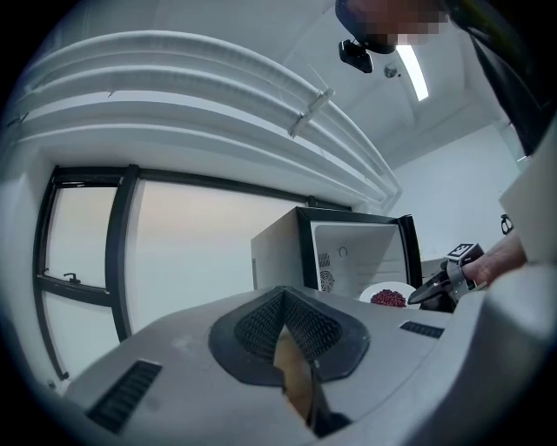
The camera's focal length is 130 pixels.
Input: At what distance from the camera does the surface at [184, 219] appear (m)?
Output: Its depth is about 0.796 meters.
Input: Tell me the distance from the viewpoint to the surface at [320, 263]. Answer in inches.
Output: 17.0 inches or so.
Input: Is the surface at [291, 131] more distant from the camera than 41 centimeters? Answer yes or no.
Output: yes
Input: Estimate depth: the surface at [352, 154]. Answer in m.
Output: The depth is 1.100 meters.
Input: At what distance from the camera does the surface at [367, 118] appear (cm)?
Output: Looks like 135.2 centimeters.
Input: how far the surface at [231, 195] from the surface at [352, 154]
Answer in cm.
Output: Best guess: 118.7 centimeters.
